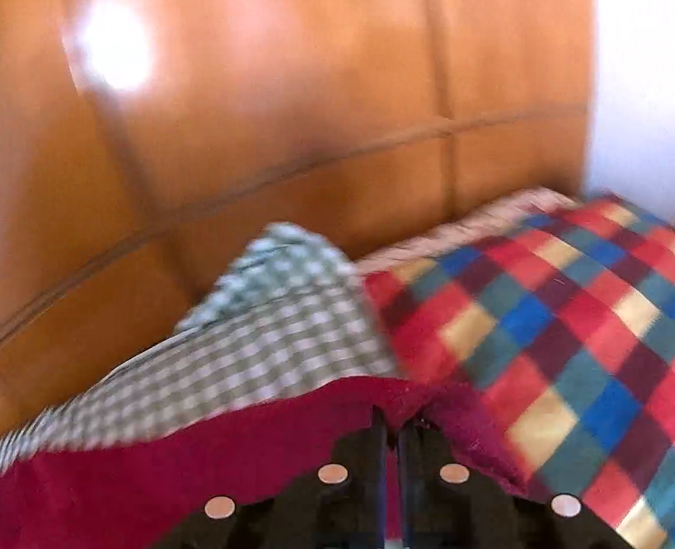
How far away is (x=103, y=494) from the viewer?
24.2 centimetres

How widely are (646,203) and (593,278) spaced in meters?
0.37

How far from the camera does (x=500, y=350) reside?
0.809 feet

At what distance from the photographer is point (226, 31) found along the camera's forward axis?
0.903 feet

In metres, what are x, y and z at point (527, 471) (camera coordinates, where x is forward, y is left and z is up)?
(0.174, -0.116, -0.122)

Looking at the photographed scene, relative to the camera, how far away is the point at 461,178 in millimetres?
480

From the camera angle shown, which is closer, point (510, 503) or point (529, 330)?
point (510, 503)

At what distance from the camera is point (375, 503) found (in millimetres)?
65

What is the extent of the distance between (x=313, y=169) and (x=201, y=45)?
0.20 metres

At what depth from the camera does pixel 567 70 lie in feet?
1.39

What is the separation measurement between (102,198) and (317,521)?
1.277 ft

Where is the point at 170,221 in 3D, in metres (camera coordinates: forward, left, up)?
(0.374, 0.191, 0.064)

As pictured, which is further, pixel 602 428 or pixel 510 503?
pixel 602 428

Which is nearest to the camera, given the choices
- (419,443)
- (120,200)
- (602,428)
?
(419,443)

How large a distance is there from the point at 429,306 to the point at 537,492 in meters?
0.18

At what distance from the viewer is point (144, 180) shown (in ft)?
1.10

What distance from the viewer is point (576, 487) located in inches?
5.98

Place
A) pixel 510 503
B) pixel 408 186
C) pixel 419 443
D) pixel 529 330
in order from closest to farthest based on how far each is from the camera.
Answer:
1. pixel 510 503
2. pixel 419 443
3. pixel 529 330
4. pixel 408 186

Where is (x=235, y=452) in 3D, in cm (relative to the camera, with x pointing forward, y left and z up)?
(24.2, 8.2, -13.3)

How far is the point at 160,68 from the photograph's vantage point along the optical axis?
0.27m

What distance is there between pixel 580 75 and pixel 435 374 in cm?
56.5

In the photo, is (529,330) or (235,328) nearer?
(529,330)

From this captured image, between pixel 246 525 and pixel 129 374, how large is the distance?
38.8cm
